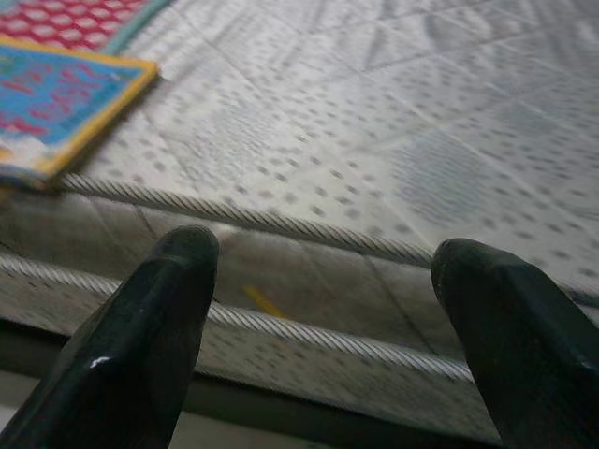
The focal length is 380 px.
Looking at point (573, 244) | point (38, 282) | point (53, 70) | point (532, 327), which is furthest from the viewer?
point (53, 70)

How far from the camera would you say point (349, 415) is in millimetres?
373

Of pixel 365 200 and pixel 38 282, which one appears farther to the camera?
pixel 38 282

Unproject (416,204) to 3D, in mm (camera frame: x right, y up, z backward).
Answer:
(76, 15, -253)

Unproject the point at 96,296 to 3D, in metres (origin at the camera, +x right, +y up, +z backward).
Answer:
(-0.154, -0.052, -0.282)

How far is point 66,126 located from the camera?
0.268 m

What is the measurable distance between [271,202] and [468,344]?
0.177 m

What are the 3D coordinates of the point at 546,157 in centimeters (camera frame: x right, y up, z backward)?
(19.0, 5.4, -29.5)

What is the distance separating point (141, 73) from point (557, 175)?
1.146 ft

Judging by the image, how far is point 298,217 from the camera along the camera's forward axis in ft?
0.787

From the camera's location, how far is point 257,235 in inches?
9.22

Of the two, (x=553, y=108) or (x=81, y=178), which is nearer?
(x=81, y=178)

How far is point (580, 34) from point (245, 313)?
54.0 cm

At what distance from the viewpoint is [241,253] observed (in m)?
0.237

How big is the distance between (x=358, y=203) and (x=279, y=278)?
0.071 m

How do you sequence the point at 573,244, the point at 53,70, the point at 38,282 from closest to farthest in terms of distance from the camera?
the point at 573,244 → the point at 38,282 → the point at 53,70

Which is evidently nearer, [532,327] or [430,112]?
[532,327]

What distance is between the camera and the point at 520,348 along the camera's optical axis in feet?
0.215

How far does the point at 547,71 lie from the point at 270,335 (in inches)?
15.45

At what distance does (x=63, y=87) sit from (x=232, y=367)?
0.272m

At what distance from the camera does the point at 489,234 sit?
23.8 centimetres

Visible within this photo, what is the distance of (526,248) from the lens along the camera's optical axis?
233mm

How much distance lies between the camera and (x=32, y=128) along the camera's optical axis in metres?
0.262
